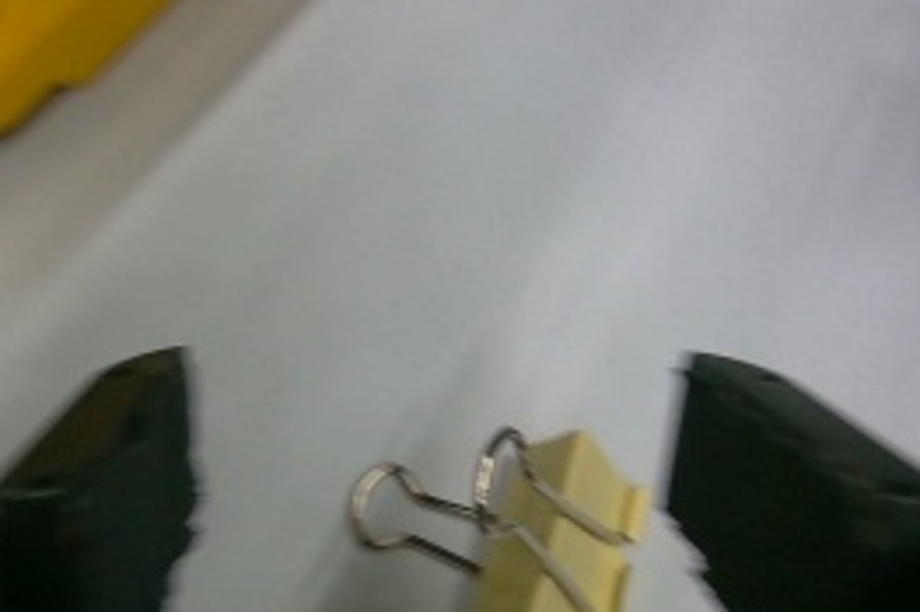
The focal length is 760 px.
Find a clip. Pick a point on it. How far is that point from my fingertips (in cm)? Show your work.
Where the fingertips would meet: at (428, 428), depth ~ 11.4 cm
Clip: at (550, 596), depth ~ 13.0 cm
Ahead = object depth - fingertip depth = 13.0 - 11.4 = 1.6 cm
Right of the fingertips ~ 2.2 cm
Down from the fingertips ~ 3.0 cm
Total distance = sqrt(ahead**2 + right**2 + down**2) = sqrt(1.6**2 + 2.2**2 + 3.0**2) = 4.0 cm
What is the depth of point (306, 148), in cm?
18.7
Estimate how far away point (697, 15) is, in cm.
22.1
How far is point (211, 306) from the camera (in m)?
0.17
